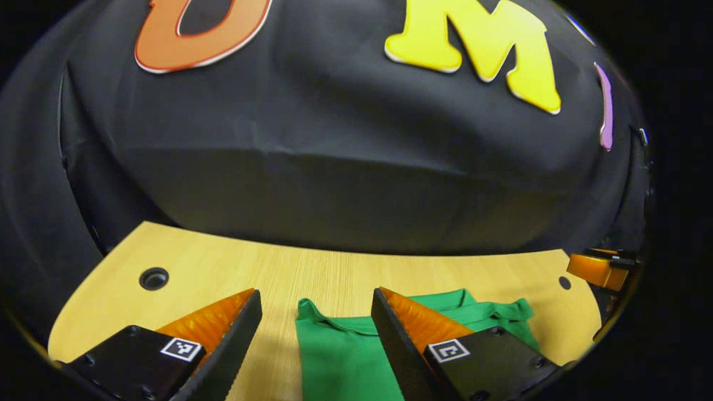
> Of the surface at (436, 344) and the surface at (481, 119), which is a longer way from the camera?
the surface at (481, 119)
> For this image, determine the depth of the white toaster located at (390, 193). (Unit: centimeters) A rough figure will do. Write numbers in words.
not in this picture
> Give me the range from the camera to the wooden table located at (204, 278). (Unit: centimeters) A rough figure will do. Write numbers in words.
twenty-five centimetres
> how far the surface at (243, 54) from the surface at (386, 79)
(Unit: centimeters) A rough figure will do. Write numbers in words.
twenty centimetres
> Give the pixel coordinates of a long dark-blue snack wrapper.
not in the image
